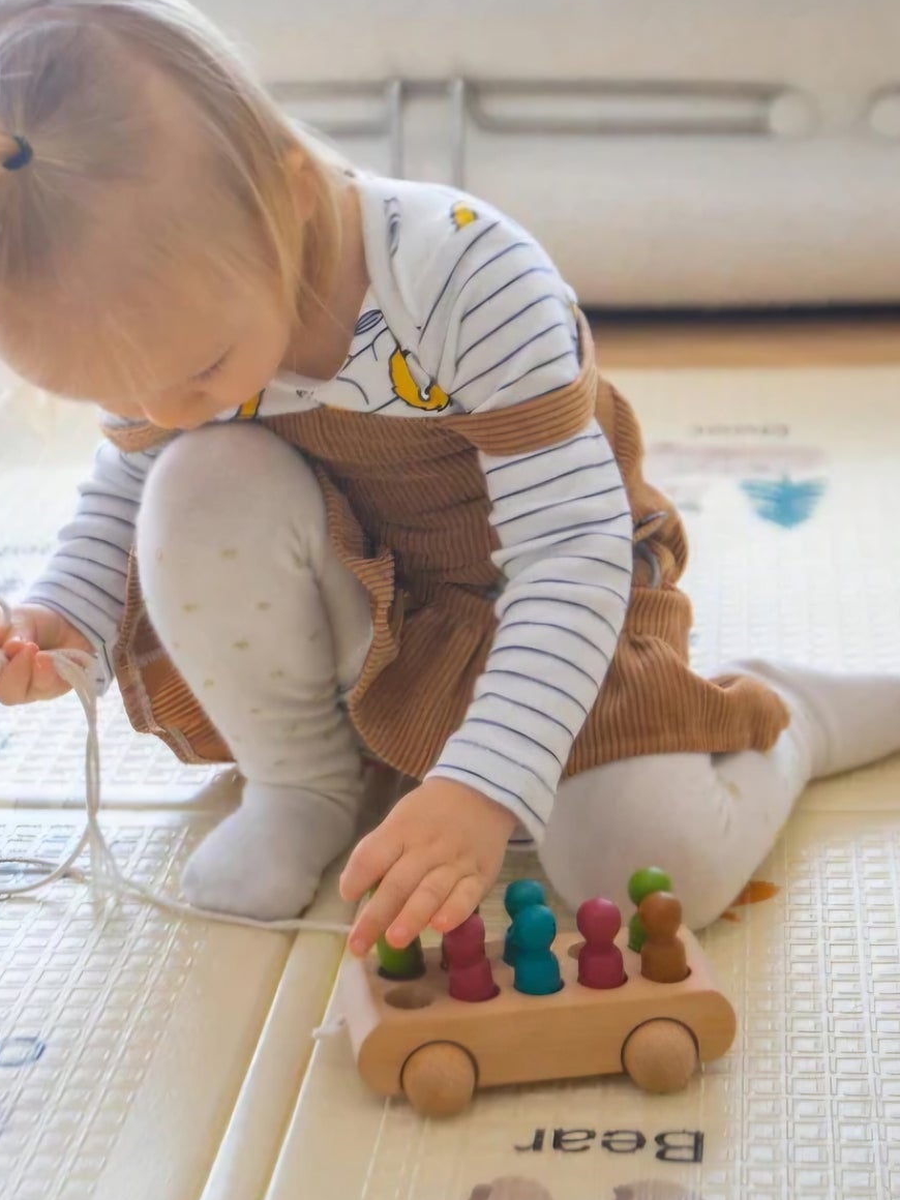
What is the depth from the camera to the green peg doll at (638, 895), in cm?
71.8
